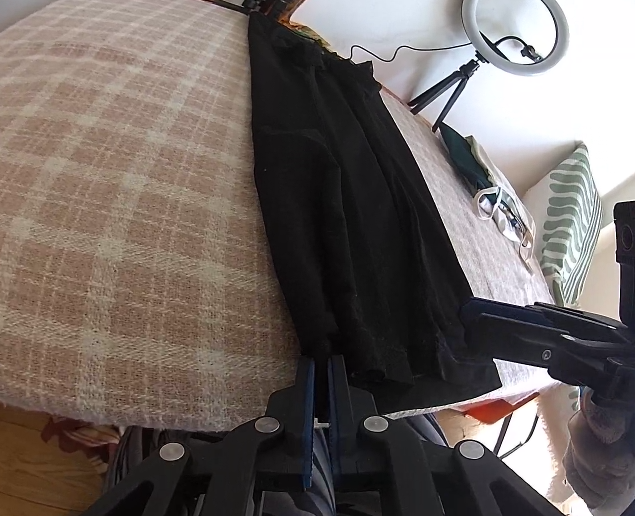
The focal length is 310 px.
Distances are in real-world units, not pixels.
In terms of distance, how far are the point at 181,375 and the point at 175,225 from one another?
0.223 feet

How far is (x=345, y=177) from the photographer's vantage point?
0.23 m

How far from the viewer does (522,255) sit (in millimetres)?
569

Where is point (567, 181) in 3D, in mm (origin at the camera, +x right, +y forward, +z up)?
(828, 748, 279)

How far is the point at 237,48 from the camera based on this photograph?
0.912 feet

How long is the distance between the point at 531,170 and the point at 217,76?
104.6 cm

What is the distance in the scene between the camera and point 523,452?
0.92 m

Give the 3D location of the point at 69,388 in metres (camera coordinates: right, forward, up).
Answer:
(-0.086, 0.072, -0.042)

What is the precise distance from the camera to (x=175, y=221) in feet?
0.43

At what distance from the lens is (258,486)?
0.189 feet

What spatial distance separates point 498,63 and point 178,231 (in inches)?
27.29

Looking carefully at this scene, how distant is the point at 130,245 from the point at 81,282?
2.7 cm

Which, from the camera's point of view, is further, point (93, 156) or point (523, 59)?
point (523, 59)

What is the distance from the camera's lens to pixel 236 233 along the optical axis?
0.492 feet

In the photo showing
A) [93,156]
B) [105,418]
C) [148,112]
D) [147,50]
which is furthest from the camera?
[147,50]

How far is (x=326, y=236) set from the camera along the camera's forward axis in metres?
0.17

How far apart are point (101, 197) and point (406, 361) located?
184mm

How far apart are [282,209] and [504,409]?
2.792 feet

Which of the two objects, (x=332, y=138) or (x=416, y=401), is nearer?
(x=416, y=401)

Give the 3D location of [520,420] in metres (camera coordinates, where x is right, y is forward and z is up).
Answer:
(0.850, 0.938, -0.655)

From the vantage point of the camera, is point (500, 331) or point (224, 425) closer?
point (224, 425)

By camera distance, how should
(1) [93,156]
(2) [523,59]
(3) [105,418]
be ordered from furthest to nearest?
1. (2) [523,59]
2. (1) [93,156]
3. (3) [105,418]

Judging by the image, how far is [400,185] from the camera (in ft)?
0.92
